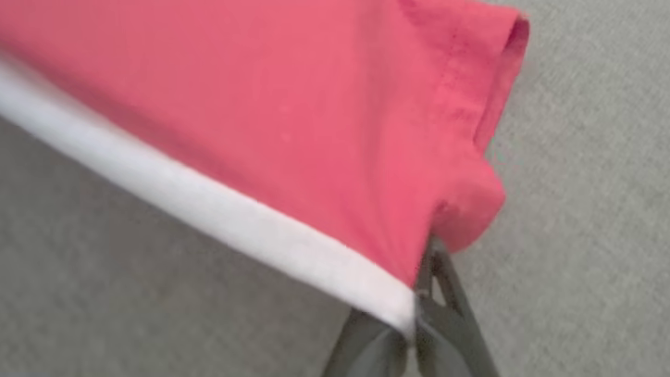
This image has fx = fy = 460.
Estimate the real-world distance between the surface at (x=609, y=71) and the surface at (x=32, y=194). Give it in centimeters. roughly 23.2 centimetres
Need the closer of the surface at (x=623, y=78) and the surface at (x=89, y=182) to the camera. the surface at (x=89, y=182)
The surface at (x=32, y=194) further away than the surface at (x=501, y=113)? nope
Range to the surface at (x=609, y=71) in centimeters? roughly 20.3 centimetres
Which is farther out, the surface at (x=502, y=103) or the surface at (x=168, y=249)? the surface at (x=502, y=103)
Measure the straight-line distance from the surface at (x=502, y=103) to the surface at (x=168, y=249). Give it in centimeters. roughly 13.3 centimetres
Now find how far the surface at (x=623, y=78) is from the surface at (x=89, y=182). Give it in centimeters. roughly 22.3 centimetres
